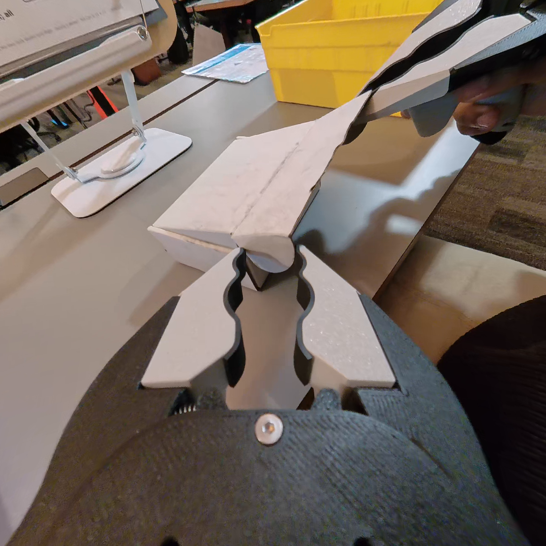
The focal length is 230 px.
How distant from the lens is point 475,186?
45.42 inches

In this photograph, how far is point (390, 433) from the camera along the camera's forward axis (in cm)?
5.0

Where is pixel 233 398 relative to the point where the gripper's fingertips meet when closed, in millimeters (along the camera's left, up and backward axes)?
(28, -105, -11)

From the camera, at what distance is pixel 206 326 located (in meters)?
0.080

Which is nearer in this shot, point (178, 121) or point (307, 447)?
point (307, 447)

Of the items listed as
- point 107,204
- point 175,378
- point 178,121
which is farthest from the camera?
point 178,121

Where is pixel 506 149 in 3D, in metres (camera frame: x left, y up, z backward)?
(-1.278, 0.674, -1.252)

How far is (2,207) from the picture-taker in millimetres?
410

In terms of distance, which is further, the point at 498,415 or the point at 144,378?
the point at 498,415

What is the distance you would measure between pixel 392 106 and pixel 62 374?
34.9cm

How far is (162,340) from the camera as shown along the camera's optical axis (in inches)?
2.95

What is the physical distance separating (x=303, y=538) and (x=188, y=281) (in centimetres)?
21.9

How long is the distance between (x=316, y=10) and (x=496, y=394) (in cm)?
60.9

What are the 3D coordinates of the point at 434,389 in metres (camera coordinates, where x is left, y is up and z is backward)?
(-0.044, -0.031, -0.062)

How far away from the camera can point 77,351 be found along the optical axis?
211 mm

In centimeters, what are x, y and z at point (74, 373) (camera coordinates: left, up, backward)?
(17.3, -8.7, -19.9)

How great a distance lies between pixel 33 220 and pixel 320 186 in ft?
1.457

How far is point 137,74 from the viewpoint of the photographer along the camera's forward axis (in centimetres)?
336.5

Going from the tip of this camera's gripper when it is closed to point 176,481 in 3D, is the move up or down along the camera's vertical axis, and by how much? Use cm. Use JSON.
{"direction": "down", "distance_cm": 5.3}

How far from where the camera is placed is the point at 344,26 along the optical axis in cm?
28.2

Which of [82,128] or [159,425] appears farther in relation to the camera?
[82,128]

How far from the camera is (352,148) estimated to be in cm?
30.5

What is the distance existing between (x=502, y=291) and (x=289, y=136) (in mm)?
270

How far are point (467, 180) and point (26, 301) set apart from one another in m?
1.659

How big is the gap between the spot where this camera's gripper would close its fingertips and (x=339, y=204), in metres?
0.138

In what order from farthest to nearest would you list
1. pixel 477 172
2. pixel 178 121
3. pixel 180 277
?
pixel 477 172, pixel 178 121, pixel 180 277

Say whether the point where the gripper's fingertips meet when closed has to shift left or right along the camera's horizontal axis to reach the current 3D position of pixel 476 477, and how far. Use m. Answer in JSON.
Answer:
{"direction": "right", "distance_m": 0.041}
